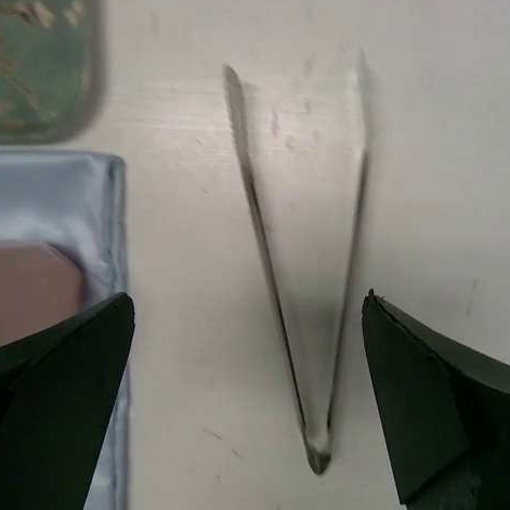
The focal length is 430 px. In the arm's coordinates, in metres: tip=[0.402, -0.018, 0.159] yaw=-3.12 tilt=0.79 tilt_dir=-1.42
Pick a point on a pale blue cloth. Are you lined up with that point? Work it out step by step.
Pale blue cloth: at (62, 200)
Spot straight below the gripper: (284, 258)
Gap right in the picture ≈ -0.156 m
Gap up in the picture ≈ 0.039 m
Picture right, in the arm's axes = (cos(yaw), sin(yaw)) = (cos(-3.12), sin(-3.12)) = (-1.000, -0.022)
Picture up, in the arm's axes = (-sin(yaw), cos(yaw)) = (0.022, -1.000)
Move = gap right × picture right + gap up × picture up = -0.156 × (-1.000, -0.022) + 0.039 × (0.022, -1.000) = (0.157, -0.036) m
Goal = tip + move = (0.402, -0.018) + (0.157, -0.036) = (0.559, -0.054) m
Length of the move = √(0.157² + (-0.036)²) = 0.161 m
Lined up (within 0.02 m)? 0.161 ≥ 0.02, so no
